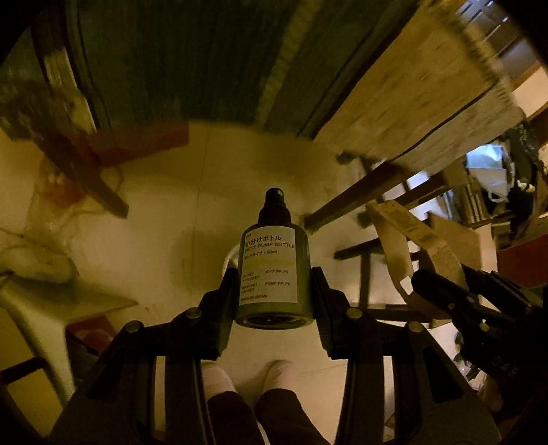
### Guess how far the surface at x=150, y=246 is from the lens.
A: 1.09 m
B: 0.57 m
B

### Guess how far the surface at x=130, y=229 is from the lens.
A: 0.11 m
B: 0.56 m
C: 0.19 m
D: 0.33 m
B

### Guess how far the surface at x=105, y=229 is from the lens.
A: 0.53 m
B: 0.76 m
A

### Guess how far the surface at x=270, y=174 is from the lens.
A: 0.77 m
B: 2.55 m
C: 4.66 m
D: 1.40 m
A

